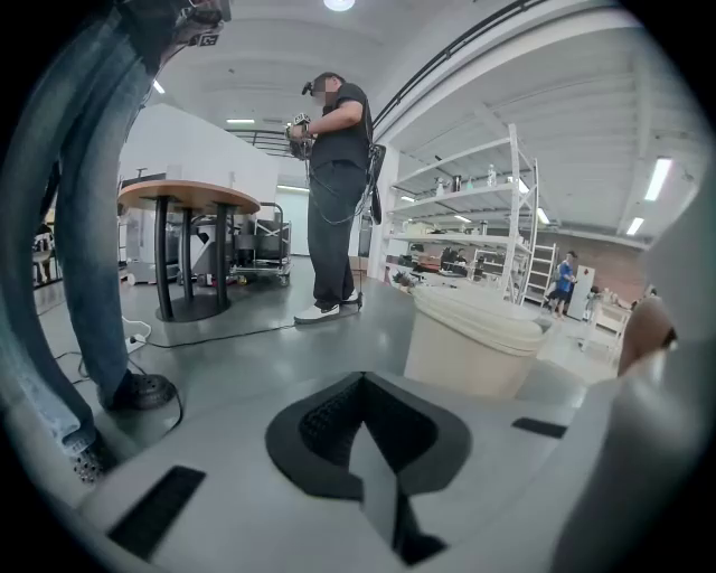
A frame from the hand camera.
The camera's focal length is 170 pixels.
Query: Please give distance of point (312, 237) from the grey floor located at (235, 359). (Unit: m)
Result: Approx. 0.724m
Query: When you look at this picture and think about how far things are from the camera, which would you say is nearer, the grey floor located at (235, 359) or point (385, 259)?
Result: The grey floor located at (235, 359)
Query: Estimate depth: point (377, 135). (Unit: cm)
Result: Approx. 242.3cm
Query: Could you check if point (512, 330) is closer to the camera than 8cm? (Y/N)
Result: N
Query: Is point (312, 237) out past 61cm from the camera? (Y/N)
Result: Y
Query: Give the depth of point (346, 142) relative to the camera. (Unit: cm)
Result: Approx. 75.2cm
